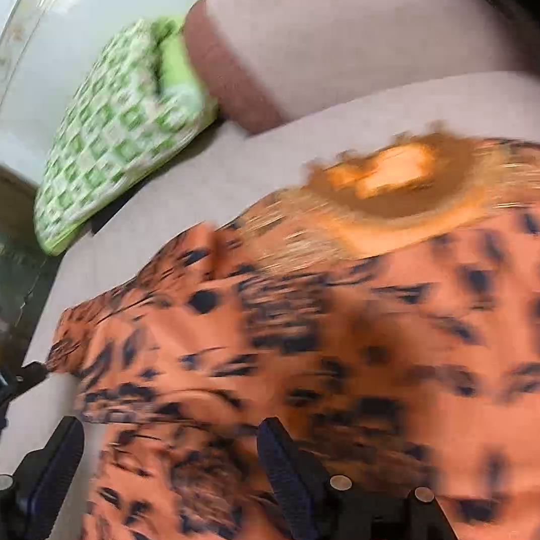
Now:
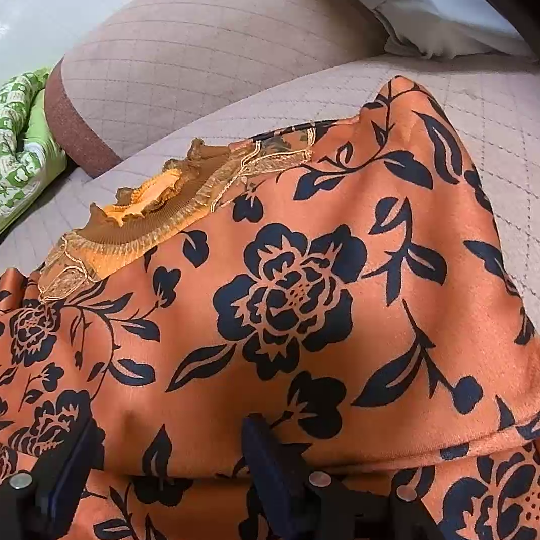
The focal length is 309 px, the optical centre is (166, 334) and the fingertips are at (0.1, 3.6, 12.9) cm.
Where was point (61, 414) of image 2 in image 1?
[365, 426]
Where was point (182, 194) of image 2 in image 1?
[439, 180]
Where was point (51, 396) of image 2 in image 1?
[339, 401]
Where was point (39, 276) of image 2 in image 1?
[241, 237]
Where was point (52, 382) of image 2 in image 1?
[337, 382]
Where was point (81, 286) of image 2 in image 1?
[339, 261]
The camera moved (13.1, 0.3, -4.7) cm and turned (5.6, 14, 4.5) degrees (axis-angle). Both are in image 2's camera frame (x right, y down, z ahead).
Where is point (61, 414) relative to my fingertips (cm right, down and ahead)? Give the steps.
Same point in image 1: (365, 426)
Lens distortion: too large to triangulate
Depth by eye: about 18.1 cm
Right of the camera: about -6.5 cm
Down from the camera: about 5.0 cm
From the fingertips = (right, down, depth) - fingertips = (-6.5, 5.0, 18.1) - (0.1, 3.6, 12.9) = (-6.6, 1.4, 5.2) cm
Between the fingers? no
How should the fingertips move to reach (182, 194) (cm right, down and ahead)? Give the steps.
Same point in image 1: (439, 180)
Lens distortion: too large to triangulate
Depth by eye: about 21.6 cm
Right of the camera: about 1.2 cm
Down from the camera: about -10.6 cm
From the fingertips = (right, down, depth) - fingertips = (1.2, -10.6, 21.6) - (0.1, 3.6, 12.9) = (1.1, -14.2, 8.7) cm
Between the fingers? no
